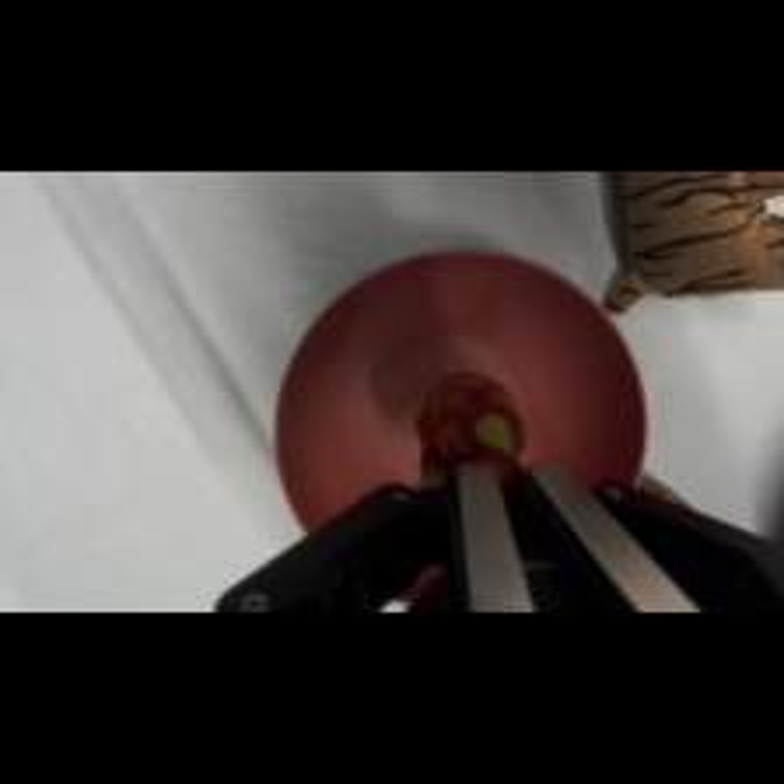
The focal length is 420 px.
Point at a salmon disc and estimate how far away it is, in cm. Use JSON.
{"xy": [358, 376], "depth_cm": 24.4}
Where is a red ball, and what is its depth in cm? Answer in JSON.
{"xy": [470, 418], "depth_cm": 14.2}
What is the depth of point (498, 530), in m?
0.089
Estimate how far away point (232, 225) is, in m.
0.238
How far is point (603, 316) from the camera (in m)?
0.187
